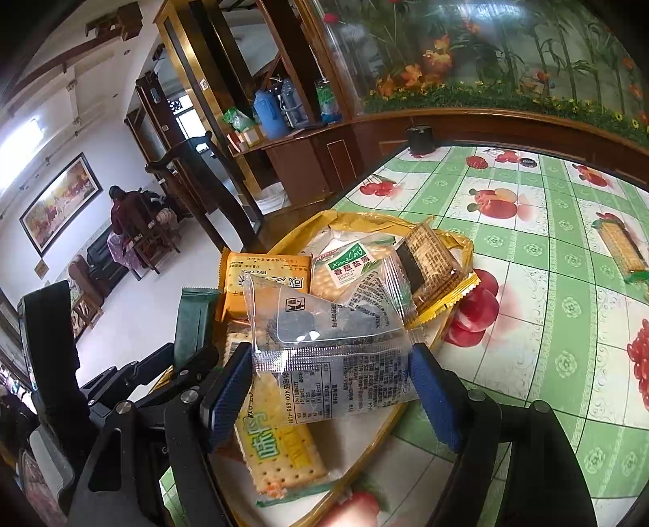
[request] What's the distance between the surface at column 285, row 161 and the surface at column 526, row 157? Report lengths in inches.
[reply] 54.2 inches
[request] I need to know which is nearer the camera, the surface at column 329, row 374 or the surface at column 526, row 157.
[reply] the surface at column 329, row 374
[request] Which has more distance from the camera: the surface at column 245, row 161 or the surface at column 431, row 363?
[reply] the surface at column 245, row 161
[request] Need depth of the surface at column 322, row 373 from the camera. Report lengths in inches.
[reply] 4.4 inches
[request] which is nearer, the surface at column 285, row 161 or the surface at column 145, row 216
[reply] the surface at column 285, row 161
